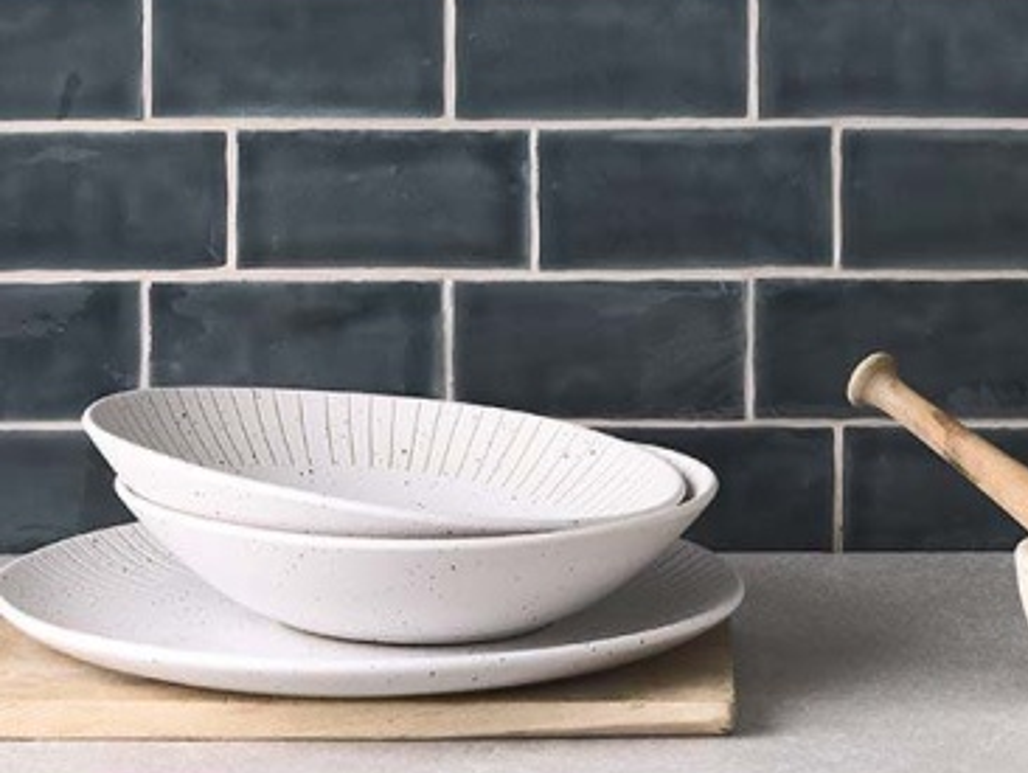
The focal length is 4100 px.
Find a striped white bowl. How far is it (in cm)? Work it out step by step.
Position in the image: (369, 462)
Edges: (94, 439), (683, 490)
Span in pixels = √((683 - 94)² + (490 - 439)²) = 591 px
Real span ≈ 27.0 cm
Distance from the camera = focal length × real span / span in pixels = 4100 × 27.0 / 591 = 187.3 cm
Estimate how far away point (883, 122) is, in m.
1.97
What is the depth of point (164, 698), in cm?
170.1
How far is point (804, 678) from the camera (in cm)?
177.5
